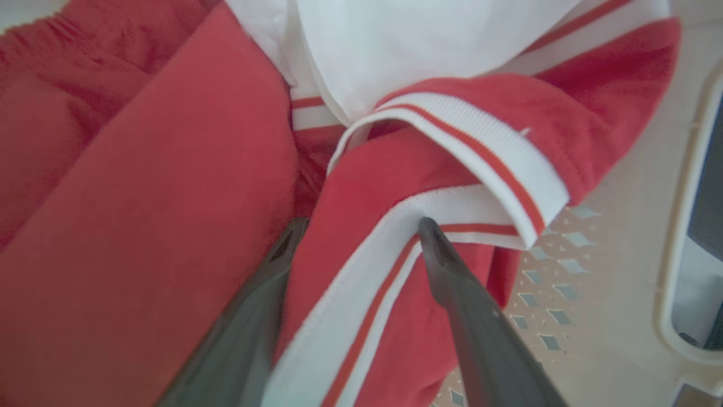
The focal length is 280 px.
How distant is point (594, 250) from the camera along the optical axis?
0.113 m

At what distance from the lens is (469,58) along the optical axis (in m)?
0.108

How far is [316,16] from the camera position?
3.97 inches

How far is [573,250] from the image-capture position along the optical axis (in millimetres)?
118

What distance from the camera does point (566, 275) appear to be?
0.395 ft
